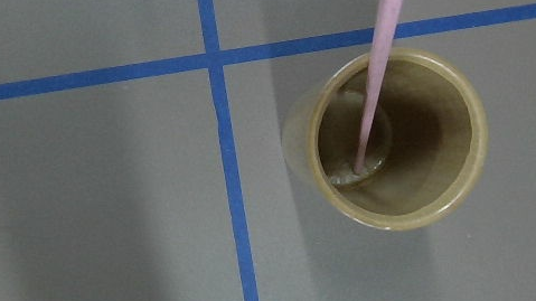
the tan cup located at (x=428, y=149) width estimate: 8.0cm
